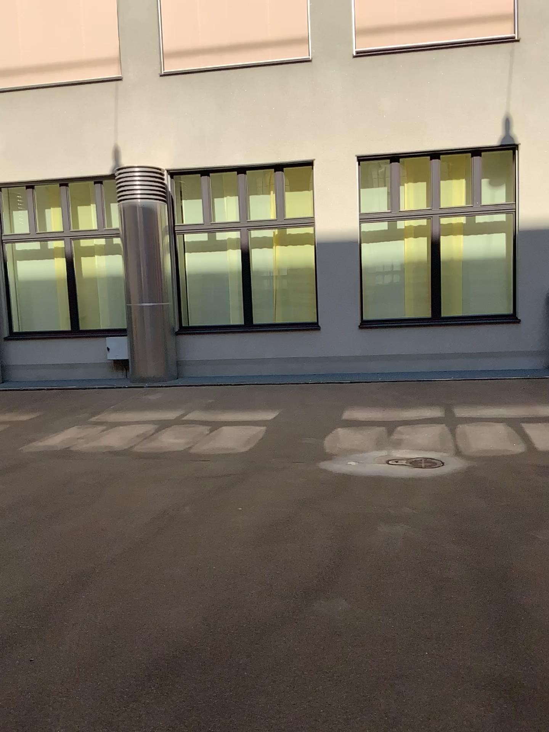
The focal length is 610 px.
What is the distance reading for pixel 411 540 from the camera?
359 centimetres

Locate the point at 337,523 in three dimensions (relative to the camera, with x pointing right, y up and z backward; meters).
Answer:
(0.40, -1.03, -3.93)

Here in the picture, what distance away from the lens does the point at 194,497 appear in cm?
456

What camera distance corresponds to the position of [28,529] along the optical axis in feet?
13.1

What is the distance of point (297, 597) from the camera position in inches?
114

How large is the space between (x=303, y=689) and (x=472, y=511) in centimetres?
218

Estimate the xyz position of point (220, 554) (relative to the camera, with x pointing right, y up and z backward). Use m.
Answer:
(-0.31, -1.08, -3.45)

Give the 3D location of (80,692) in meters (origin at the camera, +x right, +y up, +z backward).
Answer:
(-0.71, -1.20, -2.23)

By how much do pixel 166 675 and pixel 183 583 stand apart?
79 cm

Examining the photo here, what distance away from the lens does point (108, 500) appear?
4.54m

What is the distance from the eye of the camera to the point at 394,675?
89.2 inches

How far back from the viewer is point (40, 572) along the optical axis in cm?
333

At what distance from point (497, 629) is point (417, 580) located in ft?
1.77

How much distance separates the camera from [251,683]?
2.24m

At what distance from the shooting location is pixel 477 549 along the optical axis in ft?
11.2
